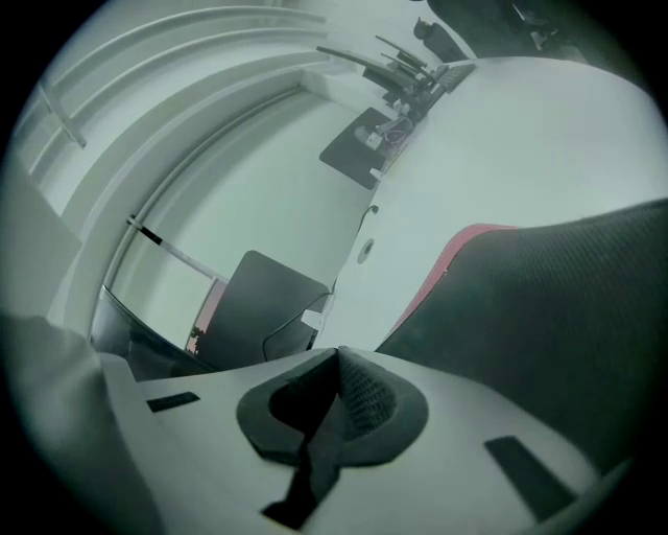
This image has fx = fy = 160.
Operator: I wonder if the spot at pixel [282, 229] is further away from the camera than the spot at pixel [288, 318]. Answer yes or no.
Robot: yes
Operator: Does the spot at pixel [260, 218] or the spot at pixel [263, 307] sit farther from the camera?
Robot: the spot at pixel [260, 218]
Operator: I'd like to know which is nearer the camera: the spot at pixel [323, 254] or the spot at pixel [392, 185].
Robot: the spot at pixel [392, 185]
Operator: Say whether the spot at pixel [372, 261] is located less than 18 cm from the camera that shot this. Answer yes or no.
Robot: no
